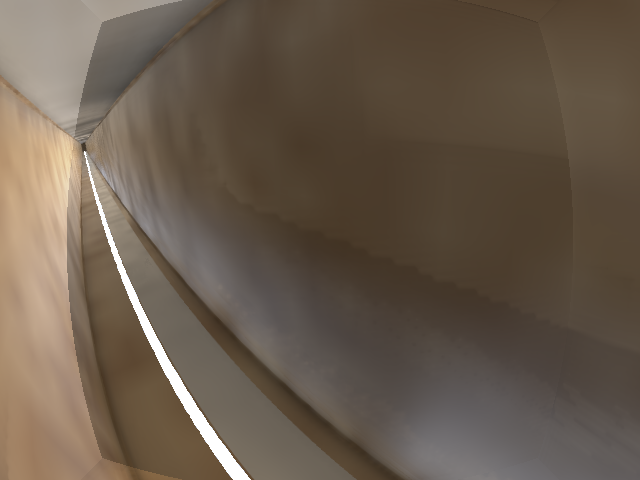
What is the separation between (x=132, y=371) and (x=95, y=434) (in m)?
0.218

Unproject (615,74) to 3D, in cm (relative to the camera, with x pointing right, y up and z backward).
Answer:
(11.0, 6.1, -7.2)

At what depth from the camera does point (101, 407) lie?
32.9 centimetres

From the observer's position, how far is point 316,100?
19.9cm

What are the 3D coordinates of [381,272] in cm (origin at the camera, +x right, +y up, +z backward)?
(4.0, -2.1, -20.7)

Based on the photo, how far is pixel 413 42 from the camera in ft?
0.439

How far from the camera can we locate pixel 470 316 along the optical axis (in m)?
0.163

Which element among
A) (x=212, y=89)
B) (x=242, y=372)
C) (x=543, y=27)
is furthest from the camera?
(x=242, y=372)

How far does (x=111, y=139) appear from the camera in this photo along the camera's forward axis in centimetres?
124.9

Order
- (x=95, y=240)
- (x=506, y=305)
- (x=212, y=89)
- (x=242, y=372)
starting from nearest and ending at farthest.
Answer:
(x=506, y=305) → (x=212, y=89) → (x=242, y=372) → (x=95, y=240)

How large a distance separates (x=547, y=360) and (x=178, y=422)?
1.412ft

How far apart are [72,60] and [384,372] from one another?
0.509 metres

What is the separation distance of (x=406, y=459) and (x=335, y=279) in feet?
0.650

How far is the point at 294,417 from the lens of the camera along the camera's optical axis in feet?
1.229

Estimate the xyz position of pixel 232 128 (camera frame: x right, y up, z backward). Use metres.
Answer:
(-0.086, 0.110, -0.297)

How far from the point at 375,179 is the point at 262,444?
340 millimetres

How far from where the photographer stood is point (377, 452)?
295mm

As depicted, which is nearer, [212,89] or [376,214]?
[376,214]

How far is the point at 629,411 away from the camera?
0.303 ft

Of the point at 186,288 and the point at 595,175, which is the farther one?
the point at 186,288

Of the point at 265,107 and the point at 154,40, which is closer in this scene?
the point at 265,107

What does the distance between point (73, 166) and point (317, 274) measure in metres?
2.410

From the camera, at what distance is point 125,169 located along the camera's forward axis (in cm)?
104.1
